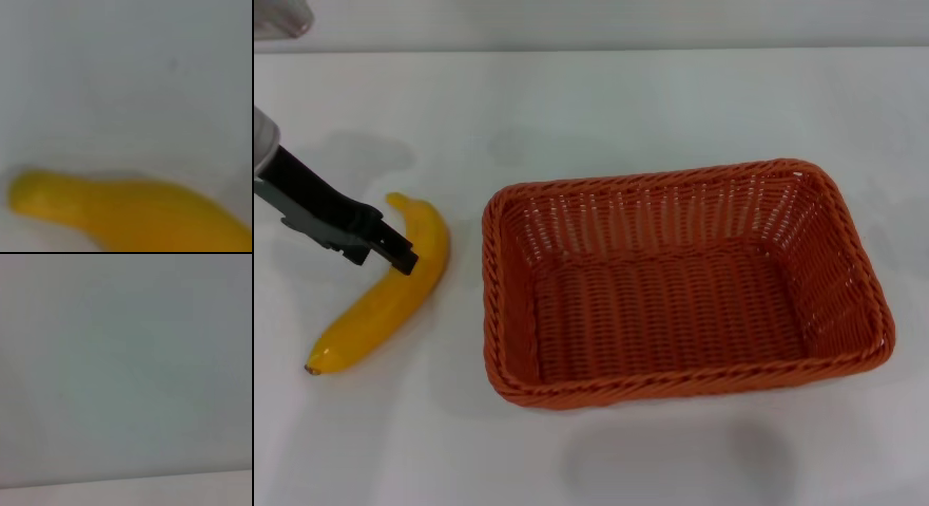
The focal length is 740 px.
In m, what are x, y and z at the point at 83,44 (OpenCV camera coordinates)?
(-0.015, -0.029, 0.263)

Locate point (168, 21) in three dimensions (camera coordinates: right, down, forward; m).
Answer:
(0.015, -0.038, 0.268)

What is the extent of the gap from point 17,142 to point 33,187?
0.064 ft

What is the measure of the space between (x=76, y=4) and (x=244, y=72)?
0.065 meters

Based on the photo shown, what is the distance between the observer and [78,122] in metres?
0.260

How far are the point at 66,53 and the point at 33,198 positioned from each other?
0.175 ft

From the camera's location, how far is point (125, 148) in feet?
0.858

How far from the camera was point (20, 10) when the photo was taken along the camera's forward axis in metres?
0.260

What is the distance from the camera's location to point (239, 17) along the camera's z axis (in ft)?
0.895

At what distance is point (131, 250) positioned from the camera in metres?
0.231

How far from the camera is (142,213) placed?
229 mm

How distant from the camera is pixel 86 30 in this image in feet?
0.864

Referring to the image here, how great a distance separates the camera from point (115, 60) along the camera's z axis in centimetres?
26.4

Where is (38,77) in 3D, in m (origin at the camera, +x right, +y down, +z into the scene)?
(-0.030, -0.017, 0.259)

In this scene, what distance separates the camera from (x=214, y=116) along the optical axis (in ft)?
0.878

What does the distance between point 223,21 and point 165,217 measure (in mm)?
83

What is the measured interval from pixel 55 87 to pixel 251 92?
0.233ft
